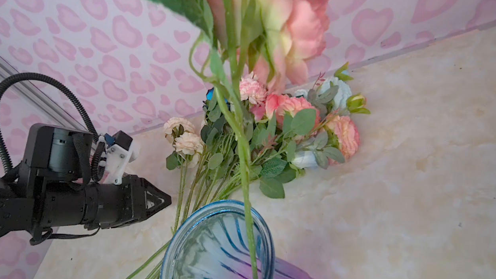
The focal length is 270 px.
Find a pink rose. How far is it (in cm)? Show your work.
Pixel: (341, 125)
Edges: (334, 116), (355, 152)
Span in pixels = sqrt((355 - 334)**2 + (152 - 116)**2) = 42 px
Physical span ~ 6.1 cm
Distance = focal length * physical span / span in pixels = 270 * 6.1 / 42 = 39.2 cm
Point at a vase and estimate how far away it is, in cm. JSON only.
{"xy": [206, 272], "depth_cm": 24.1}
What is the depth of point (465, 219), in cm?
32.9
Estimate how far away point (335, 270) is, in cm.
36.5
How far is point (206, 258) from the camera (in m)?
0.24
